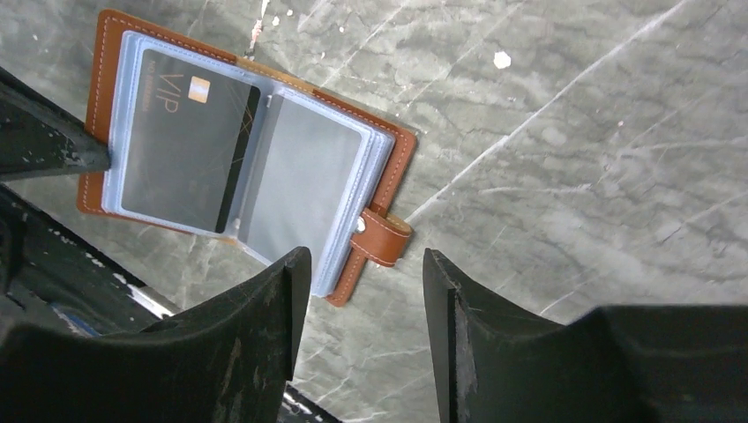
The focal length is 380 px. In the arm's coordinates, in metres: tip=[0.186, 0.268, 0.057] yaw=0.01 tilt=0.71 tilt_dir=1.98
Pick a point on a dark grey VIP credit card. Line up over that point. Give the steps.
Dark grey VIP credit card: at (196, 106)
Going straight down, the gripper lands at: (394, 231)
Gap right in the picture ≈ -0.093 m
Gap up in the picture ≈ 0.059 m
Picture right, in the arm's axes = (cos(yaw), sin(yaw)) = (cos(0.01), sin(0.01)) = (1.000, 0.010)
Picture up, in the arm's axes = (-sin(yaw), cos(yaw)) = (-0.010, 1.000)
Move = gap right × picture right + gap up × picture up = -0.093 × (1.000, 0.010) + 0.059 × (-0.010, 1.000) = (-0.094, 0.058) m
Target = tip + move = (0.186, 0.268) + (-0.094, 0.058) = (0.092, 0.326) m
Length of the move = √((-0.094)² + 0.058²) = 0.110 m
Lined up already (within 0.02 m)? 0.110 ≥ 0.02, so no
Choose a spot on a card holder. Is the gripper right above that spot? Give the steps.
Card holder: at (271, 211)
Going straight down, the gripper lands at: (394, 231)
Gap right in the picture ≈ -0.072 m
Gap up in the picture ≈ 0.004 m
Picture right, in the arm's axes = (cos(yaw), sin(yaw)) = (cos(0.01), sin(0.01)) = (1.000, 0.010)
Picture up, in the arm's axes = (-sin(yaw), cos(yaw)) = (-0.010, 1.000)
Move = gap right × picture right + gap up × picture up = -0.072 × (1.000, 0.010) + 0.004 × (-0.010, 1.000) = (-0.072, 0.003) m
Target = tip + move = (0.186, 0.268) + (-0.072, 0.003) = (0.114, 0.271) m
Length of the move = √((-0.072)² + 0.003²) = 0.072 m
Lined up (within 0.02 m)? 0.072 ≥ 0.02, so no
